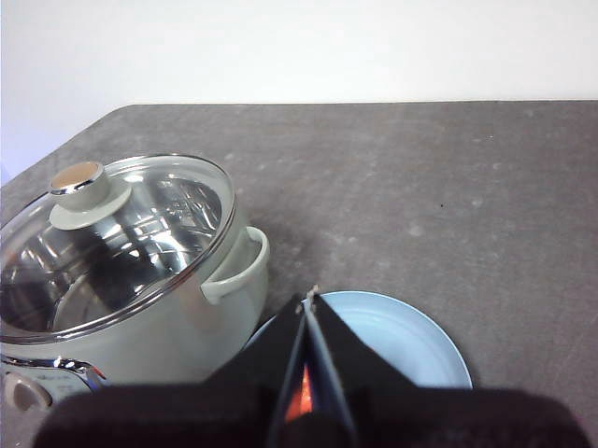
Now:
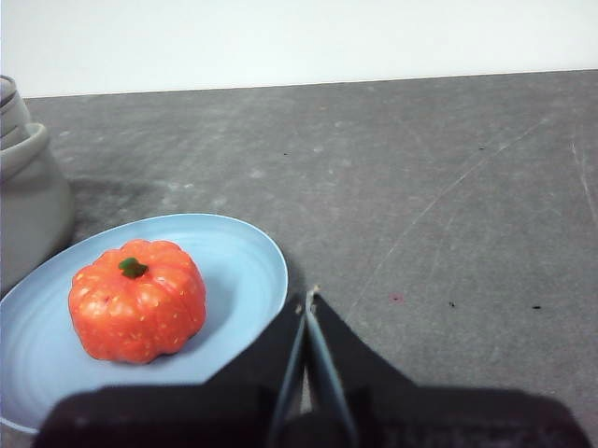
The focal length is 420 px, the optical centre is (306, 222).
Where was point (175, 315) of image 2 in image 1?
hidden
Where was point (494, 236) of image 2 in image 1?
out of view
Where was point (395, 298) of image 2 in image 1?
hidden
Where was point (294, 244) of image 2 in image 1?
[466, 332]
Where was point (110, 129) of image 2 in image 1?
[268, 154]
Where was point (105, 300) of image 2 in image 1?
hidden
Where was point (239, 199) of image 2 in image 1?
[403, 263]
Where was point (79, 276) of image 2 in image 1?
hidden
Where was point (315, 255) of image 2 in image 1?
[488, 350]
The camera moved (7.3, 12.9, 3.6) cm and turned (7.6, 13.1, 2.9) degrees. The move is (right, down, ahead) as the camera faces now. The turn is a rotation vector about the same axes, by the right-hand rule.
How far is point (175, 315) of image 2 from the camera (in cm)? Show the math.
Same point in image 1: hidden, so can't triangulate
Depth: about 24.8 cm
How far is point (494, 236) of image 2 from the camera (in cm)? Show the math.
Same point in image 1: out of view, so can't triangulate
Depth: about 33.9 cm
